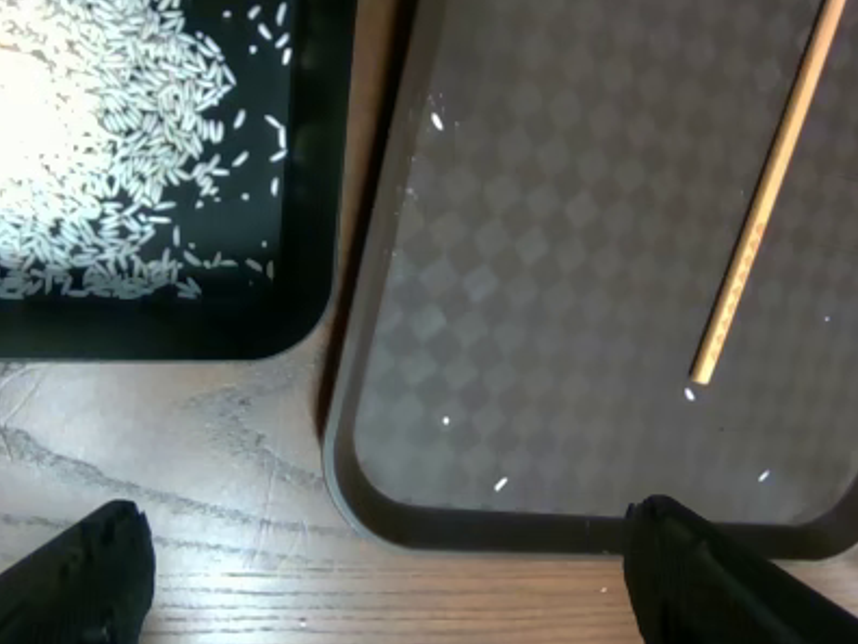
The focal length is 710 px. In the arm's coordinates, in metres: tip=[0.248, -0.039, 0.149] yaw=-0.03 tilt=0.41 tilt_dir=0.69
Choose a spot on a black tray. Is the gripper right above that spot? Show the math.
Black tray: at (254, 315)
Where the gripper would land: (242, 313)
Gap right in the image ≈ 0.005 m
Gap up in the image ≈ -0.002 m
Image right, in the arm's axes = (cos(yaw), sin(yaw)) = (cos(-0.03), sin(-0.03)) = (1.000, -0.030)
Image up, in the arm's axes = (-sin(yaw), cos(yaw)) = (0.030, 1.000)
Move = gap right × image right + gap up × image up = 0.005 × (1.000, -0.030) + (-0.002) × (0.030, 1.000) = (0.005, -0.002) m
Target = tip + move = (0.248, -0.039) + (0.005, -0.002) = (0.253, -0.041) m
Length of the move = √(0.005² + (-0.002)²) = 0.005 m
Lined up (within 0.02 m)? 0.005 < 0.02, so yes
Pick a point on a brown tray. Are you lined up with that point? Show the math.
Brown tray: at (616, 18)
Where the gripper would land: (242, 313)
Gap right in the image ≈ 0.140 m
Gap up in the image ≈ 0.101 m
Image right, in the arm's axes = (cos(yaw), sin(yaw)) = (cos(-0.03), sin(-0.03)) = (1.000, -0.030)
Image up, in the arm's axes = (-sin(yaw), cos(yaw)) = (0.030, 1.000)
Move = gap right × image right + gap up × image up = 0.140 × (1.000, -0.030) + 0.101 × (0.030, 1.000) = (0.143, 0.097) m
Target = tip + move = (0.248, -0.039) + (0.143, 0.097) = (0.391, 0.058) m
Length of the move = √(0.143² + 0.097²) = 0.173 m
Lined up (within 0.02 m)? 0.173 ≥ 0.02, so no
